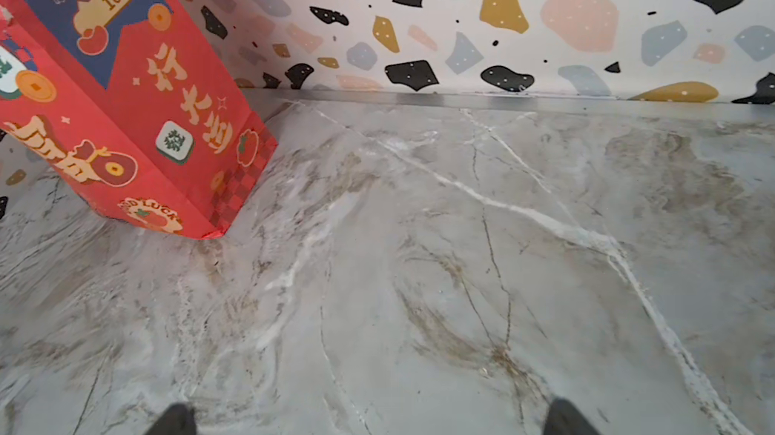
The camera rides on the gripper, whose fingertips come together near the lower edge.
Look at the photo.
Work out how far left or right the bag at (99, 88) is from the claw. (in inches) -> left by 7.8 inches
What's the range from the camera to the bag at (99, 88), in inches? -> 14.1 inches
